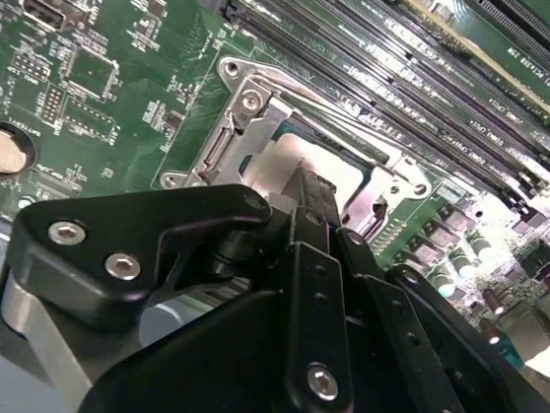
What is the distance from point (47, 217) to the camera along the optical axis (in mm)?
75

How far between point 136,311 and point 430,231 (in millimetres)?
145

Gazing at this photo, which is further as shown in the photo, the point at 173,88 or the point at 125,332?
the point at 173,88

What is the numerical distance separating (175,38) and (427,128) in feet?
0.34

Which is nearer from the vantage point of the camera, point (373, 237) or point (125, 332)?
point (125, 332)

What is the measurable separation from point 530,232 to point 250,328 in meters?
0.17

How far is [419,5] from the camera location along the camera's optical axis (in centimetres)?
13.6

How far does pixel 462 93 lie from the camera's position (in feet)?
0.49

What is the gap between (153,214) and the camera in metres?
0.09

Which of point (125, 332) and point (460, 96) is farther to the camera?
point (460, 96)

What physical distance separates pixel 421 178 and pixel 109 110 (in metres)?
0.14

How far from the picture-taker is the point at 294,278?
8.8 centimetres

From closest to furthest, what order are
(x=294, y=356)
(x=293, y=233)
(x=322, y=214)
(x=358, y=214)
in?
(x=294, y=356)
(x=293, y=233)
(x=322, y=214)
(x=358, y=214)

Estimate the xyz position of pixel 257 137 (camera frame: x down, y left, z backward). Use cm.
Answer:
(-2.7, 0.7, -15.7)

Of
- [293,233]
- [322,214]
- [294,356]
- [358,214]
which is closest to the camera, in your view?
[294,356]

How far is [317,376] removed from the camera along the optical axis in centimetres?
6.5

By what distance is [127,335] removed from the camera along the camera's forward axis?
7.3 centimetres

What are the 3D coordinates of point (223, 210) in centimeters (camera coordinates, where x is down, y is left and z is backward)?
(0.1, 1.4, -10.5)

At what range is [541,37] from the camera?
0.13 meters

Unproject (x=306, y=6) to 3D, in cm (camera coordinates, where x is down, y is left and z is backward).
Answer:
(-7.0, -1.1, -13.6)

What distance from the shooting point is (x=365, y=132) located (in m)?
0.16

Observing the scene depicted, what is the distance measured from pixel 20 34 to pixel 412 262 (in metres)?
0.19

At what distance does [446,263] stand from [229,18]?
151mm
